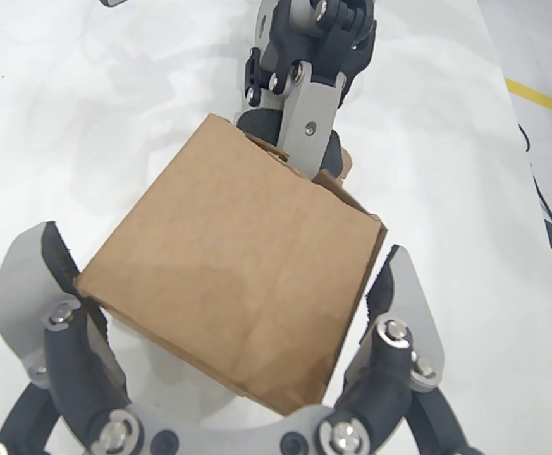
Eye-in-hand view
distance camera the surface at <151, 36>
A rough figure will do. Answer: Approx. 222 millimetres
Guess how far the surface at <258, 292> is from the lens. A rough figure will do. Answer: Approx. 97 millimetres
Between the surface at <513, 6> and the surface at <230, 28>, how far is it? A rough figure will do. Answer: Approx. 2639 millimetres
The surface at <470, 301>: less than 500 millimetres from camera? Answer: Yes
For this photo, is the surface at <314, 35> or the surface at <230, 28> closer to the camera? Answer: The surface at <314, 35>
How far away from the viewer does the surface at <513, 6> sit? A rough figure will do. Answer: Approx. 1999 millimetres
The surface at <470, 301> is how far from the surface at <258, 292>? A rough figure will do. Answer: Approx. 207 millimetres
